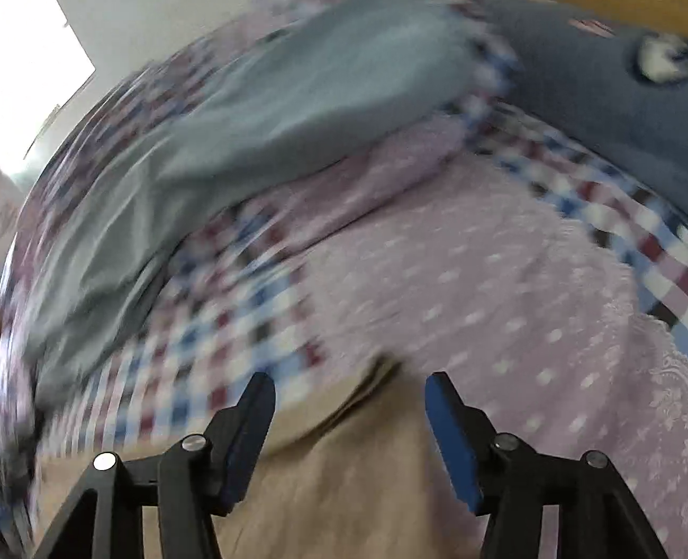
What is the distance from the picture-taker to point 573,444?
0.403ft

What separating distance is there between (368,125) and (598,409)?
1.098 feet

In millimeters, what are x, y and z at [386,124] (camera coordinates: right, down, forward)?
(46, -172, 329)

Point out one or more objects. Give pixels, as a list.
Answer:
- blue pillow (638,102)

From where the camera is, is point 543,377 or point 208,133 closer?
point 543,377

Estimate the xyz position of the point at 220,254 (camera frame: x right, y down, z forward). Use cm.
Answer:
(-16.2, -3.3, 40.6)

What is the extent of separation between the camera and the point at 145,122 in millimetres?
506

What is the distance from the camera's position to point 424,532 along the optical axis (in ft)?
0.39

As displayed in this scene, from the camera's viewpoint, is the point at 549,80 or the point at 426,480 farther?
the point at 549,80

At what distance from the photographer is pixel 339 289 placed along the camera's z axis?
0.914ft

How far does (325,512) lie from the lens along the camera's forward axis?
150 mm

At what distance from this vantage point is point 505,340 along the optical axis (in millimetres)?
189

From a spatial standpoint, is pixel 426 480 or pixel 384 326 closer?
pixel 426 480

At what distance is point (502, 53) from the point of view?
290 millimetres

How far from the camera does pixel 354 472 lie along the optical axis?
0.551ft

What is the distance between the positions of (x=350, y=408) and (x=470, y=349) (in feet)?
0.28

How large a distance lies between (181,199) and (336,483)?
409 millimetres

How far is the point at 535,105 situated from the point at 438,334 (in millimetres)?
387
